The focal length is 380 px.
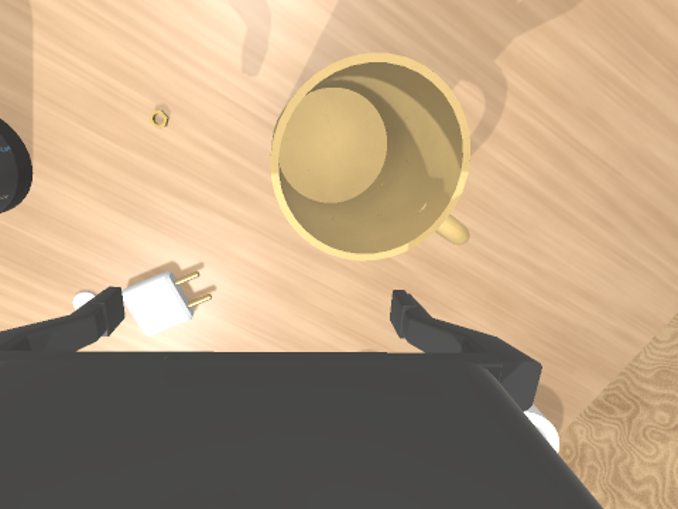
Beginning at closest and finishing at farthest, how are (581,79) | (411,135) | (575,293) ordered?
1. (411,135)
2. (581,79)
3. (575,293)

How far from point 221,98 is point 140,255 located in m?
0.120

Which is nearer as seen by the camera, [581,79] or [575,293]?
[581,79]

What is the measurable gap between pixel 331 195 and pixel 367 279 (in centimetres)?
7.1

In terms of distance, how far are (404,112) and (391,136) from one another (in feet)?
0.131

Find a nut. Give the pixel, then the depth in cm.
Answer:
(154,122), 22.3 cm

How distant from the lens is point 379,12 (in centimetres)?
22.9

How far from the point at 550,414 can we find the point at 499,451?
0.353 meters

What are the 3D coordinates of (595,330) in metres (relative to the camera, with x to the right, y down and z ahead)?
(0.210, 0.062, 0.336)

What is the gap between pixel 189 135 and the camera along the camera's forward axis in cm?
23.2

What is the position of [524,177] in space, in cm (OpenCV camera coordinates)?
(12.9, -5.4, 28.0)

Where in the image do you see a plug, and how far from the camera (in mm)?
[161,301], 251 mm

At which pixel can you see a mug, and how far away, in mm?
[372, 157], 253 mm

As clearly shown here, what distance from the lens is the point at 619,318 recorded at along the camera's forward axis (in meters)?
0.336

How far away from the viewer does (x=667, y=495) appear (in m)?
0.409

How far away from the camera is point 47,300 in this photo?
25.1cm

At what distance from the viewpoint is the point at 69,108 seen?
0.215m

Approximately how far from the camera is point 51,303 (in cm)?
25.2

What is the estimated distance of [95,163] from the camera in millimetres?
228

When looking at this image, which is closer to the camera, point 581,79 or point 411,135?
point 411,135
